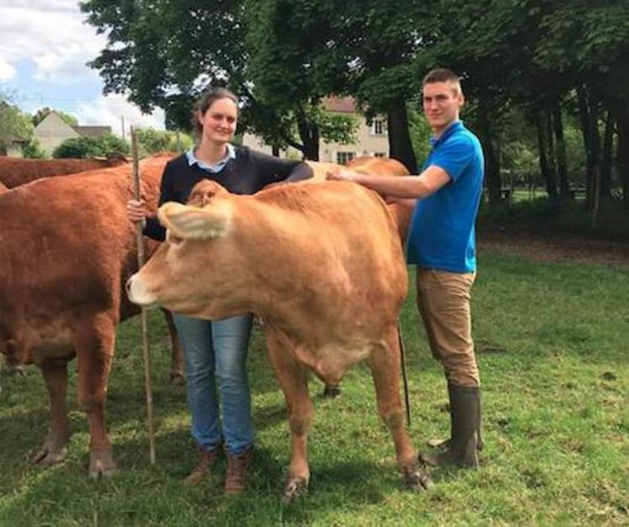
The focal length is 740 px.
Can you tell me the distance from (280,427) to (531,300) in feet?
16.4

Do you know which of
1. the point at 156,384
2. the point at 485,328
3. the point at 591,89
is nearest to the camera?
the point at 156,384

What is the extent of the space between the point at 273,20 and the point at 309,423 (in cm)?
1336

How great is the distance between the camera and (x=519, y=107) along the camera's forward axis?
68.3 ft

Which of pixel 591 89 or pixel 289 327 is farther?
pixel 591 89

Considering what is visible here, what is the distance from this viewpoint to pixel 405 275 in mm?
4109

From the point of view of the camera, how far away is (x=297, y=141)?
3441 centimetres

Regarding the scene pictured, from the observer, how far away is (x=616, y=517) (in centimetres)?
389

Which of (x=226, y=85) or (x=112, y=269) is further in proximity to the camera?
(x=226, y=85)

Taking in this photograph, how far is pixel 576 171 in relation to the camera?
3378 centimetres

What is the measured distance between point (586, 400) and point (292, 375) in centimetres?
271

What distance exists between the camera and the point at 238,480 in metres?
4.28

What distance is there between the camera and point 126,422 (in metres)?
5.66

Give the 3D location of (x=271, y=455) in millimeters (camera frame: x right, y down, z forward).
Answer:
(-281, 1255, 4871)

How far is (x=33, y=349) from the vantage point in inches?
176

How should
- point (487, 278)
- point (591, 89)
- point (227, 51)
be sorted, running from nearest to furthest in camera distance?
point (487, 278) < point (591, 89) < point (227, 51)

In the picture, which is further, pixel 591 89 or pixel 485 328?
pixel 591 89

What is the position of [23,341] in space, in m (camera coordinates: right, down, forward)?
(-1.73, 0.46, 4.43)

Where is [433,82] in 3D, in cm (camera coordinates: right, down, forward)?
(68, -103, 423)

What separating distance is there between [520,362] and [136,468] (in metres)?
3.58

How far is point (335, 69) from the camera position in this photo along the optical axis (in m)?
15.6

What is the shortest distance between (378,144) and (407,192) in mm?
65627

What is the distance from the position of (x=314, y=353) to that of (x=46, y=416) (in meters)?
3.05
